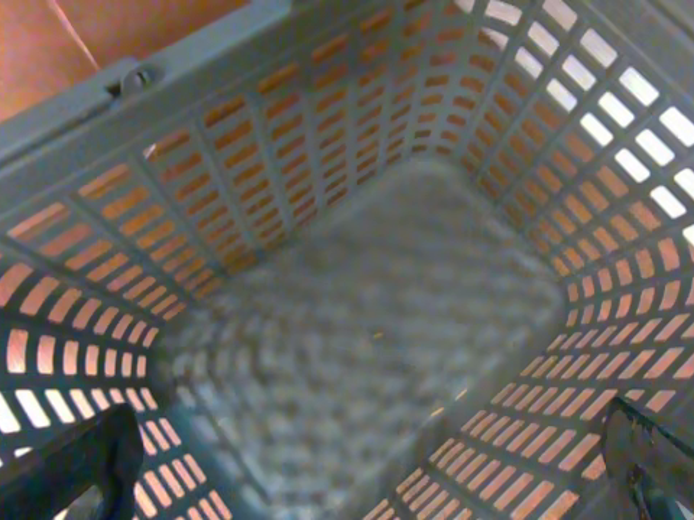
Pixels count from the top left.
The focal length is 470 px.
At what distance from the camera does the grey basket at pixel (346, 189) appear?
The grey basket at pixel (346, 189) is at a depth of 17.7 inches.

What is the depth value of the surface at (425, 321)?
The surface at (425, 321) is at a depth of 17.4 inches.

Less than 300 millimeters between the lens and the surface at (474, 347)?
no

